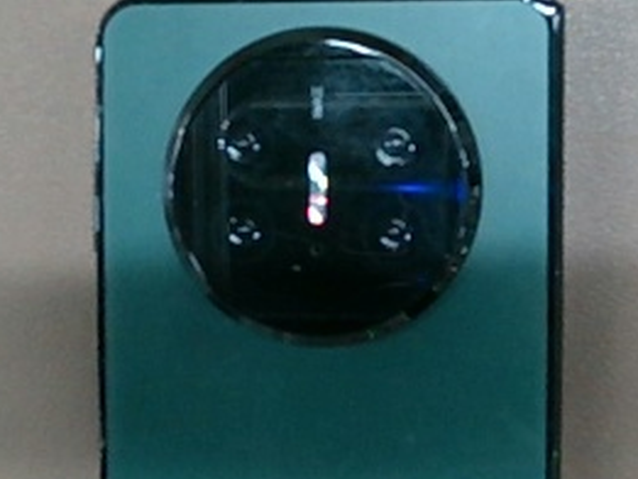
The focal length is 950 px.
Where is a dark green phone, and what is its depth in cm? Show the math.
Position in the image: (328, 377)
Opposite edges: (99, 365), (561, 365)
Span in pixels = 561 − 99 = 462 px
Physical span ≈ 6.9 cm
Distance from the camera = focal length × physical span / span in pixels = 950 × 6.9 / 462 = 14.2 cm
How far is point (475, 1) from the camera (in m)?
0.137
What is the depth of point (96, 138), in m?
0.155
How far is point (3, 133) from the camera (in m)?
0.156
